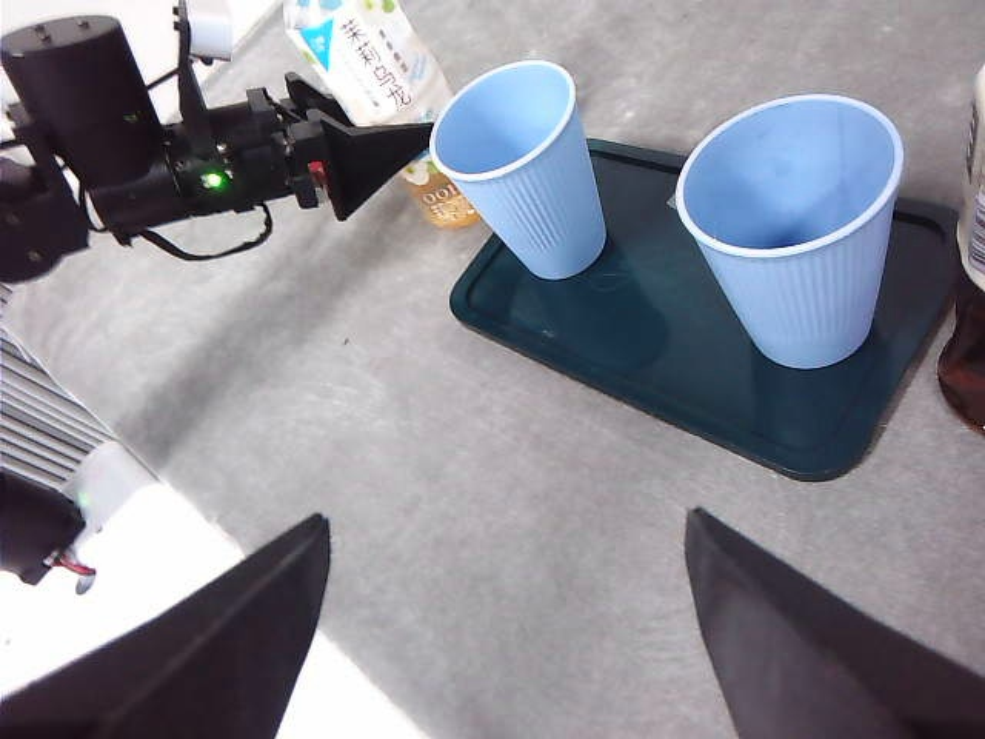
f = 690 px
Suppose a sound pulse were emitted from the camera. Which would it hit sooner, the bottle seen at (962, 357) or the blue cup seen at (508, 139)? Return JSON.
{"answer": "the bottle"}
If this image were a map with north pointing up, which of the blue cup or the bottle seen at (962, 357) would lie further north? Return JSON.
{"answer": "the blue cup"}
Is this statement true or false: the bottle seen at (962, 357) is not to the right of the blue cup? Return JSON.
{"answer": "false"}
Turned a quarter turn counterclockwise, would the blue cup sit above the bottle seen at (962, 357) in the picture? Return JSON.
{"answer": "no"}
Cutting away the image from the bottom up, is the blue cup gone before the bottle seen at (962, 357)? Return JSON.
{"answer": "no"}
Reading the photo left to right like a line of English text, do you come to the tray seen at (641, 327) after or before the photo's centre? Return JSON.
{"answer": "after"}
